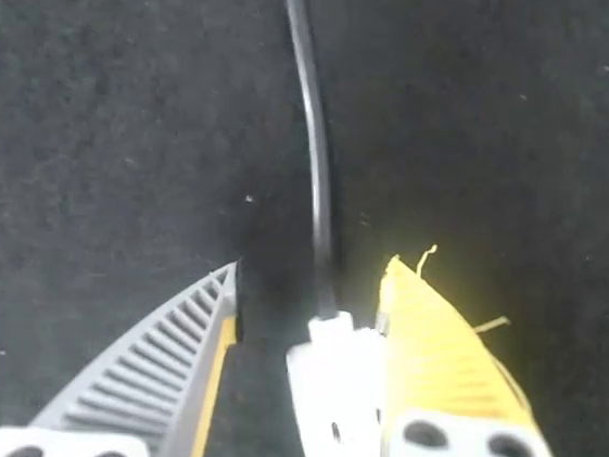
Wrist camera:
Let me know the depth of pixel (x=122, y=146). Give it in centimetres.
~13.8 centimetres

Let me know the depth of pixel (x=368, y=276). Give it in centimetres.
~15.0 centimetres

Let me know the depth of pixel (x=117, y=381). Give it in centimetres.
~8.8 centimetres

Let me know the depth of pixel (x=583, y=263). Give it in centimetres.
~15.9 centimetres

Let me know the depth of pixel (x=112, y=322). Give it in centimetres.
~14.1 centimetres

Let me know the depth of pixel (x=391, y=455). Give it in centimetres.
~7.3 centimetres

